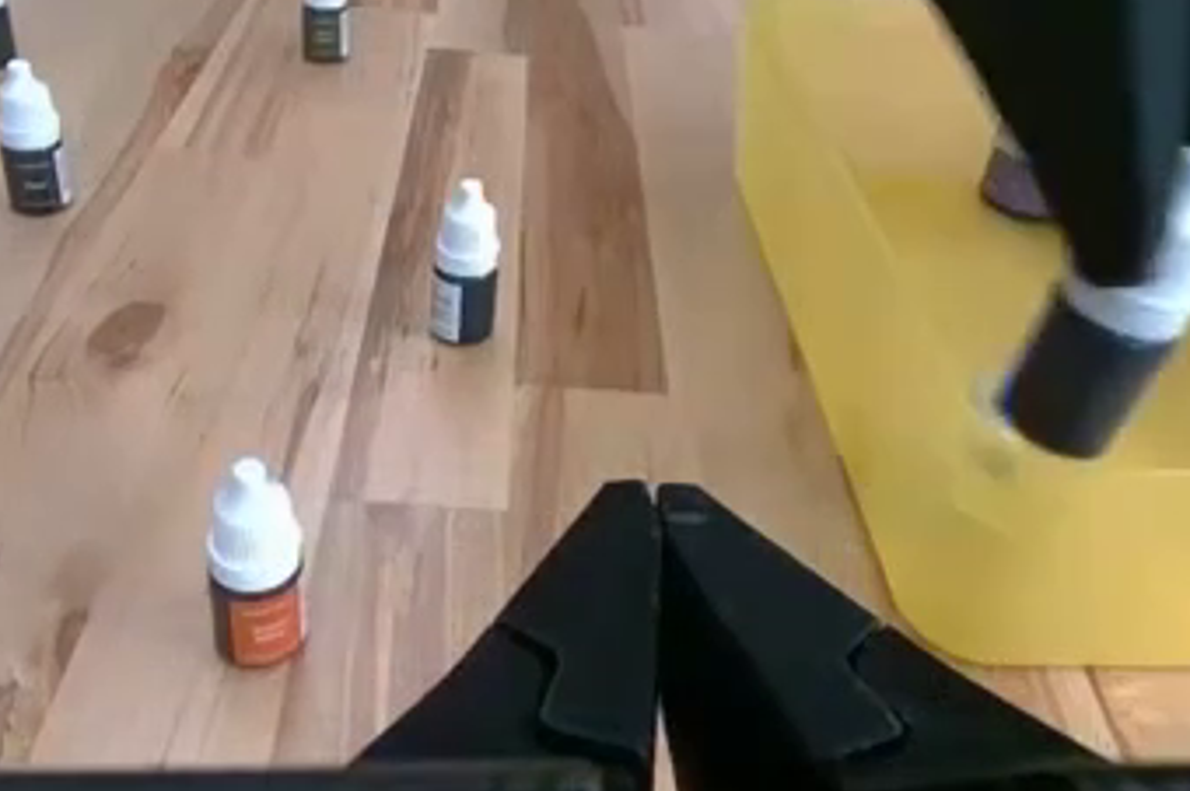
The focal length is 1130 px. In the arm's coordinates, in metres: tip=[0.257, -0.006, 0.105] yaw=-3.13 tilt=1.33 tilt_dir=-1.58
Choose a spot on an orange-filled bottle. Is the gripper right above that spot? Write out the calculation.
Orange-filled bottle: pixel (260, 621)
Where the gripper would land: below the image
Error right in the image ≈ -0.057 m
Error up in the image ≈ 0.079 m
Image right, in the arm's axes = (cos(yaw), sin(yaw)) = (cos(-3.13), sin(-3.13)) = (-1.000, -0.012)
Image up, in the arm's axes = (-sin(yaw), cos(yaw)) = (0.012, -1.000)
Move = error right × image right + error up × image up = -0.057 × (-1.000, -0.012) + 0.079 × (0.012, -1.000) = (0.058, -0.078) m
New position = tip + move = (0.257, -0.006) + (0.058, -0.078) = (0.315, -0.084) m
Distance to move = √(0.058² + (-0.078)²) = 0.097 m
Lined up (within 0.02 m)? 0.097 ≥ 0.02, so no
